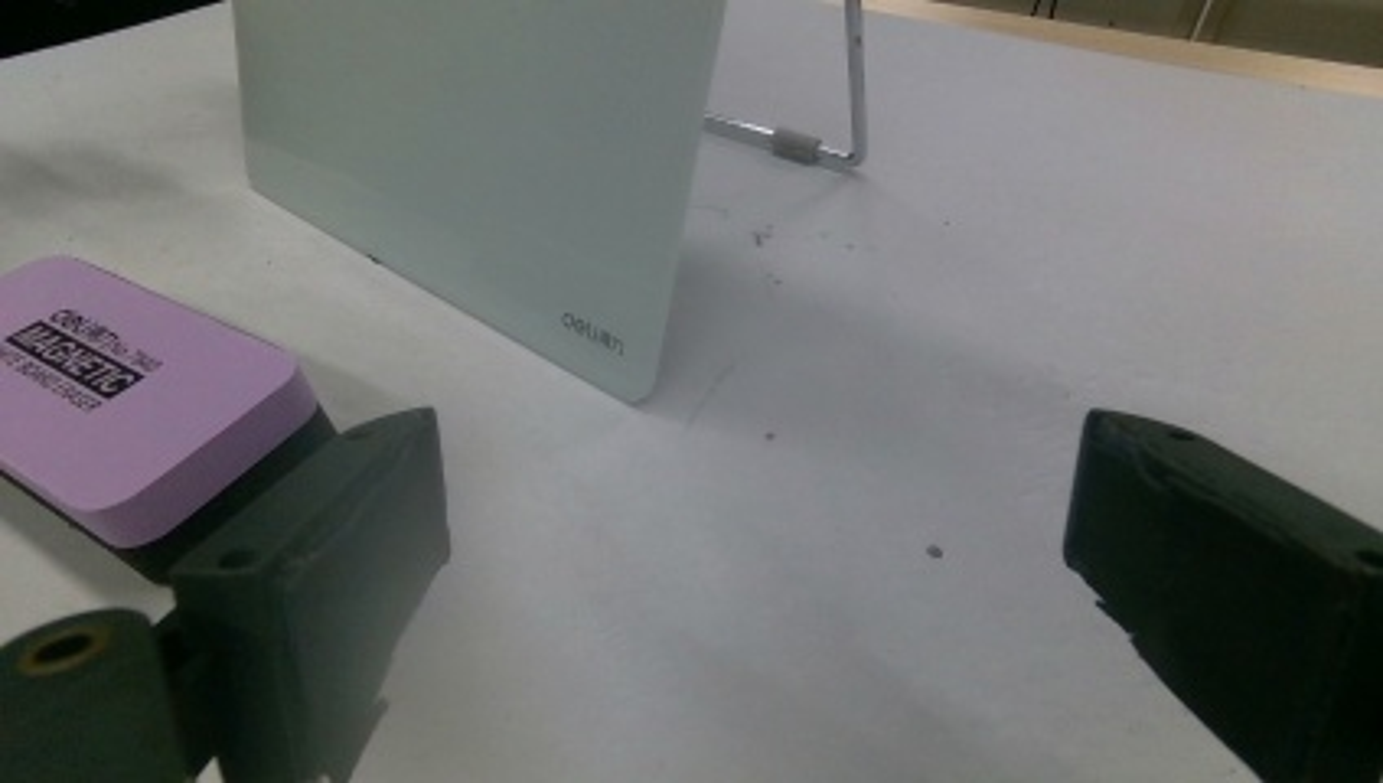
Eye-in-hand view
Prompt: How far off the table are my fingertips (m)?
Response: About 0.047 m.

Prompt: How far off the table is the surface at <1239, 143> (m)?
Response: About 0.000 m.

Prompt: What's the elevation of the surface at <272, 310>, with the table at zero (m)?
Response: About 0.000 m.

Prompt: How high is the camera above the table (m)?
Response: About 0.130 m.

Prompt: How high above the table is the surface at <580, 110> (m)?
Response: About 0.063 m.

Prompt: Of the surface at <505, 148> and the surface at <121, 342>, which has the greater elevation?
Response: The surface at <505, 148>.

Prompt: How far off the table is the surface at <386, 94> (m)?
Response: About 0.051 m.

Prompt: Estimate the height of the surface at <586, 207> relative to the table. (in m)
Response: About 0.043 m.

